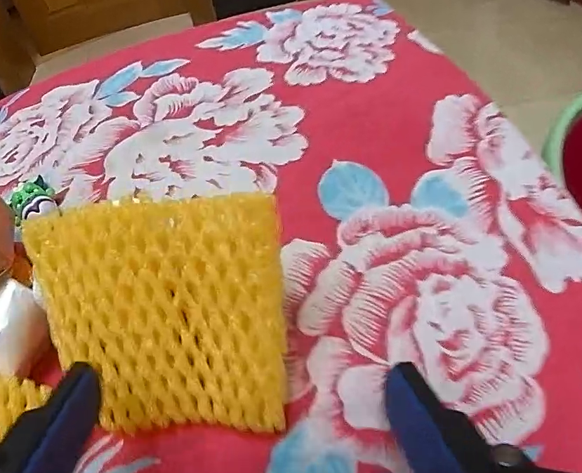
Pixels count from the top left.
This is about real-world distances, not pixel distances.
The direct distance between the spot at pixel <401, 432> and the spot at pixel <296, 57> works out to 25.6 centimeters.
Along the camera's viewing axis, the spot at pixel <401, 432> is 9.9 centimeters out.
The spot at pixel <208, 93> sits 26.9 centimeters from the camera.
